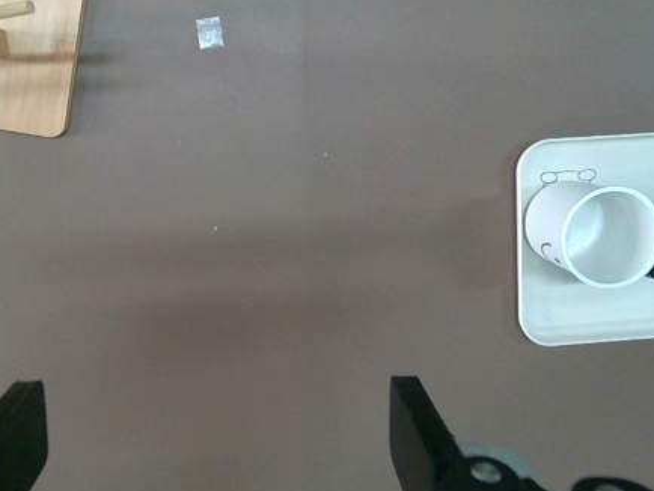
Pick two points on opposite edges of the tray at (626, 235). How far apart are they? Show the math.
Physical size ≈ 21.7 cm
Edge pixels: (621, 135), (633, 337)
Apparent size = √((633 - 621)² + (337 - 135)²) = 202 px
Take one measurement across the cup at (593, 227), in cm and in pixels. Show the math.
Physical size ≈ 9.5 cm
Edge pixels: (590, 283), (596, 185)
Apparent size = √((596 - 590)² + (283 - 185)²) = 98 px
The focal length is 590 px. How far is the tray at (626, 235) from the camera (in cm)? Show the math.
Distance from the camera = focal length × physical size / apparent size = 590 × 21.7 / 202 = 63.4 cm
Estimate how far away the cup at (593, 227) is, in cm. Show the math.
Distance from the camera = focal length × physical size / apparent size = 590 × 9.5 / 98 = 57.2 cm
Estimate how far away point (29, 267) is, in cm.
59.2
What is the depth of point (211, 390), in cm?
61.0
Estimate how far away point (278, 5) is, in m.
0.58
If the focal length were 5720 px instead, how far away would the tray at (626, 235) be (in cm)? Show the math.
Distance from the camera = focal length × physical size / apparent size = 5720 × 21.7 / 202 = 614.5 cm
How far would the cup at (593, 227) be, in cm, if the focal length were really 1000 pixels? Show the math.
Distance from the camera = focal length × physical size / apparent size = 1000 × 9.5 / 98 = 96.9 cm
